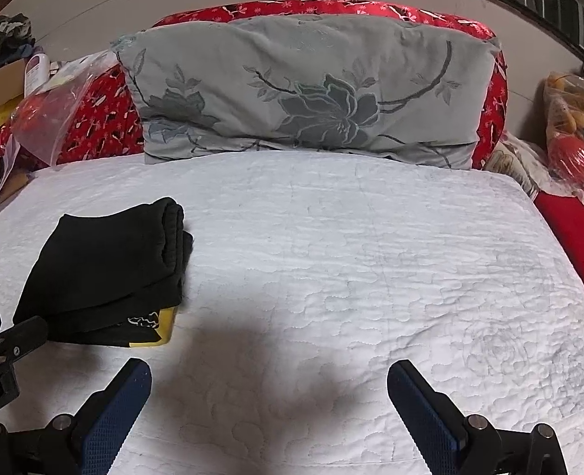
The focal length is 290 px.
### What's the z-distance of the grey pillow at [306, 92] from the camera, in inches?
Depth: 15.8 inches.

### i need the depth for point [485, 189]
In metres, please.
Roughly 0.406 metres from the viewpoint.

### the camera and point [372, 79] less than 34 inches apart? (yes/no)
Yes.

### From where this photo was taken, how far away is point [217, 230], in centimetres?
It's about 30.6 centimetres away.

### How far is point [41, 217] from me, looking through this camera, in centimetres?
It's roughly 36.4 centimetres from the lens.

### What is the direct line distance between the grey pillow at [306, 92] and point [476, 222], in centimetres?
Close to 30.8 centimetres.

